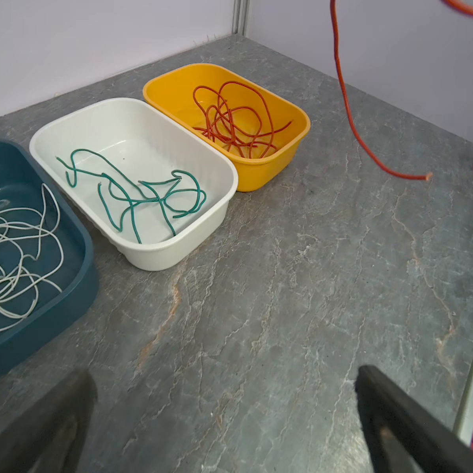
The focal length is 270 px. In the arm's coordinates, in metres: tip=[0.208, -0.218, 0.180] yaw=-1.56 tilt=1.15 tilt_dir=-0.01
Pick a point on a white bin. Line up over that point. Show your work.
White bin: at (121, 129)
Where the gripper would land: (208, 431)
Gap right in the image ≈ -0.140 m
Gap up in the image ≈ 0.355 m
Image right, in the arm's axes = (cos(yaw), sin(yaw)) = (cos(-1.56), sin(-1.56)) = (0.011, -1.000)
Image up, in the arm's axes = (-sin(yaw), cos(yaw)) = (1.000, 0.011)
Move = gap right × image right + gap up × image up = -0.140 × (0.011, -1.000) + 0.355 × (1.000, 0.011) = (0.353, 0.144) m
Target = tip + move = (0.208, -0.218) + (0.353, 0.144) = (0.561, -0.074) m
Length of the move = √(0.353² + 0.144²) = 0.381 m
Lined up before the move (within 0.02 m)? 0.381 ≥ 0.02, so no
